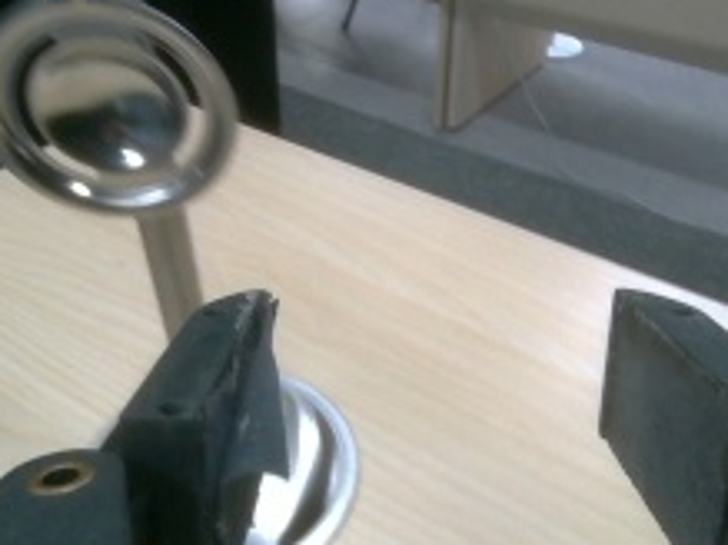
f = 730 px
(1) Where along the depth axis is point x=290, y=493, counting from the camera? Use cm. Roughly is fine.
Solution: 36
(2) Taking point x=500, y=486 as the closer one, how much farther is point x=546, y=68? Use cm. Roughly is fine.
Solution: 191
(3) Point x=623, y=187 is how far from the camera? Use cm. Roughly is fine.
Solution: 179
